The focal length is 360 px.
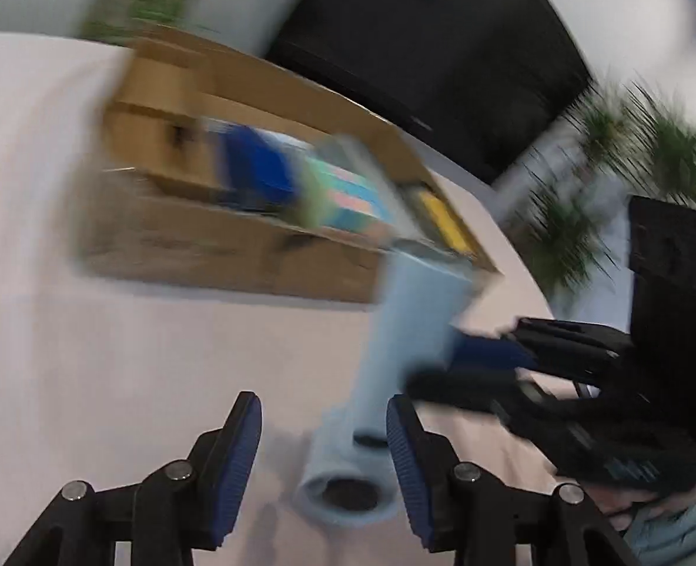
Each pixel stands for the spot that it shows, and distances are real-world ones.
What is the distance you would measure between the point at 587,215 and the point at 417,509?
1.661 meters

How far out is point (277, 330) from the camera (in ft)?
0.941

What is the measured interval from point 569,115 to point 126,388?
1.578 metres

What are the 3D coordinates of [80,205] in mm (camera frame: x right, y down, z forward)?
(-220, -67, 236)

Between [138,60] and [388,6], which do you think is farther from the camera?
[388,6]

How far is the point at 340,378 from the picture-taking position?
29.4 centimetres

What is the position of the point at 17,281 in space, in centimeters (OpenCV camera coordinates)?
(-21.9, -0.4, 16.6)

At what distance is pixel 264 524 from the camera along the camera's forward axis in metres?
0.179

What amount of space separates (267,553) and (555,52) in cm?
141.5

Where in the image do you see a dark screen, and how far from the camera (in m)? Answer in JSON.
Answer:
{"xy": [439, 35], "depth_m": 0.831}

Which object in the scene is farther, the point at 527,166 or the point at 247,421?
the point at 527,166

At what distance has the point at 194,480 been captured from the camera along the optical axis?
0.067 m

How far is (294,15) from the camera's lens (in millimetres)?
722

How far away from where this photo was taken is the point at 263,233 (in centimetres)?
25.2

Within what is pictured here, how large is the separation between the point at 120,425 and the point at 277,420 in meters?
0.107

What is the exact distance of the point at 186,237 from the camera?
0.755ft

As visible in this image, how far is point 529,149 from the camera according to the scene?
1.295 meters

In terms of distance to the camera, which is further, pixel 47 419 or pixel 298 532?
pixel 298 532
